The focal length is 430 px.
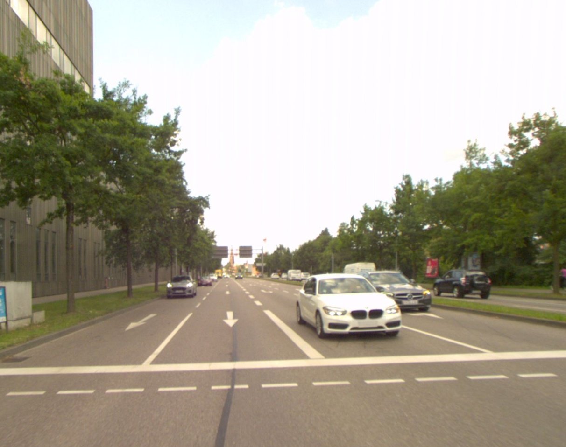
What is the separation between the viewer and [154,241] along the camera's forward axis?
30941 mm

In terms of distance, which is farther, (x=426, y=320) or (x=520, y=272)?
(x=520, y=272)

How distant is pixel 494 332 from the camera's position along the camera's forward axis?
1071 cm

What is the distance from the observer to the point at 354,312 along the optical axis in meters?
9.07

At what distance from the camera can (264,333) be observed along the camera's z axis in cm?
1093

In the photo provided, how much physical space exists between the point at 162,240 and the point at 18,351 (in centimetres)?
2372

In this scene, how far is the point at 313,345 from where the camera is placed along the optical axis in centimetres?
922

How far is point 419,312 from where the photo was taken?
1522 cm

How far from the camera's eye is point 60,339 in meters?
10.2

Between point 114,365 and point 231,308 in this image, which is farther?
point 231,308

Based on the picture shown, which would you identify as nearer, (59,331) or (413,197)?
(59,331)

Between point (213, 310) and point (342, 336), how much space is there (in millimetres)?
10222

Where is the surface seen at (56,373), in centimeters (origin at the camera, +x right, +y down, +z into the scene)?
(-392, 258, 664)

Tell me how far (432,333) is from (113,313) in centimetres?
1167

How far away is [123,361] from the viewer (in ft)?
25.2

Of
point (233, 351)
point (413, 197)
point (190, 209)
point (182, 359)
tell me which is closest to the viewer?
point (182, 359)

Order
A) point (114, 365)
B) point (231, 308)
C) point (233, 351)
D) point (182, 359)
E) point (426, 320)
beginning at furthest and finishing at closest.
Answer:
point (231, 308), point (426, 320), point (233, 351), point (182, 359), point (114, 365)

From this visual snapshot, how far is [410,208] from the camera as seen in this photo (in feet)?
152

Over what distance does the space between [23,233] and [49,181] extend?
45.4 ft

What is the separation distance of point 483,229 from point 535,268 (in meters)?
5.35

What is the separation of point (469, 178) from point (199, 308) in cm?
2761

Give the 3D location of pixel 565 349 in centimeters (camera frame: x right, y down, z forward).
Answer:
(520, 241, 852)

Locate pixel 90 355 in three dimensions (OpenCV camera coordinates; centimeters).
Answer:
(-410, 279, 830)
